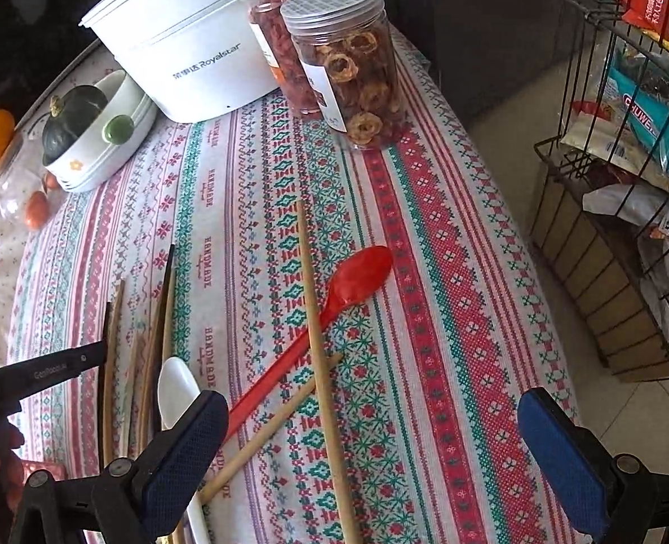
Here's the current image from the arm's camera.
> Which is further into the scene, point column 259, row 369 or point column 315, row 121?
Point column 315, row 121.
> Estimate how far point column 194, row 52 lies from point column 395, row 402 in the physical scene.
About 292 millimetres.
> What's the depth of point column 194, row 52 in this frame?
About 225 millimetres.
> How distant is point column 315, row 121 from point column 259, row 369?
About 199 millimetres.
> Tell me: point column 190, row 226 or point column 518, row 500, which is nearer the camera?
Point column 518, row 500.
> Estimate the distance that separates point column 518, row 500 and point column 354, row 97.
About 241 millimetres.
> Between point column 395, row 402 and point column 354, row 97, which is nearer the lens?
Point column 395, row 402.
